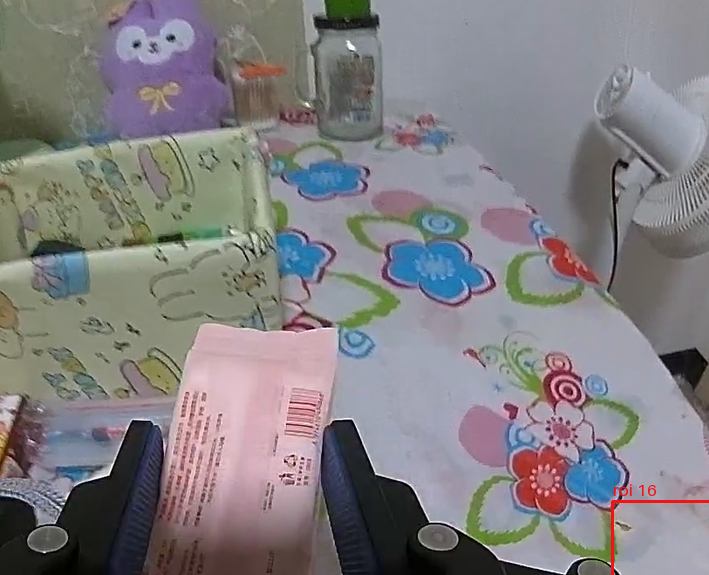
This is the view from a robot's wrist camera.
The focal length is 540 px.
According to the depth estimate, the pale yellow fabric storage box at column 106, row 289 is 8.6 inches from the camera.
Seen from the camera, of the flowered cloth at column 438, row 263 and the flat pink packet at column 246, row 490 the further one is the flowered cloth.
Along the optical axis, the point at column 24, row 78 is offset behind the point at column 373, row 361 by 10.7 inches.
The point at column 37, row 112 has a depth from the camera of 23.9 inches.
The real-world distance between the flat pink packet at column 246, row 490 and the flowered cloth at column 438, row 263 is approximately 11.7 inches.
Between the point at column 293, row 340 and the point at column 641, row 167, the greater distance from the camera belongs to the point at column 641, row 167.
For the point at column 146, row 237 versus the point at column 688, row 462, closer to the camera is the point at column 688, row 462.
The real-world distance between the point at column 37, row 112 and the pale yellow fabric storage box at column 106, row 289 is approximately 21.8 inches.
